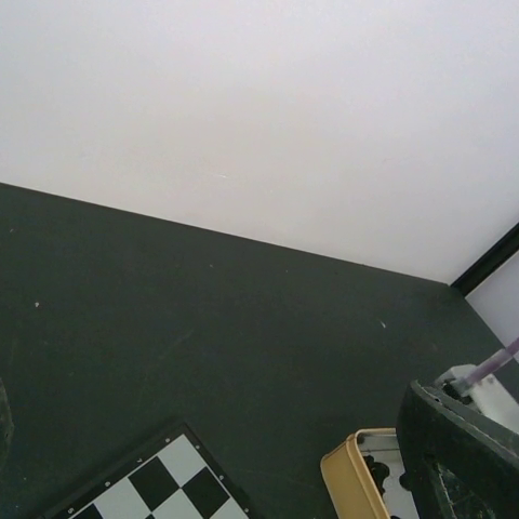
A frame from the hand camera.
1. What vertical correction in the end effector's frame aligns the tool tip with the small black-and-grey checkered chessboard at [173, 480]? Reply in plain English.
In the end effector's frame, the vertical correction needed to align with the small black-and-grey checkered chessboard at [173, 480] is 23 cm down.
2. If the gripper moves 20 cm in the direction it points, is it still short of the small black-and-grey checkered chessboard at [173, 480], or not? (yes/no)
No.
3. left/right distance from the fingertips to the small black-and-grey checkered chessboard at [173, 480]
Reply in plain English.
The lateral shift required before the jaws line up with the small black-and-grey checkered chessboard at [173, 480] is 3 cm to the left.
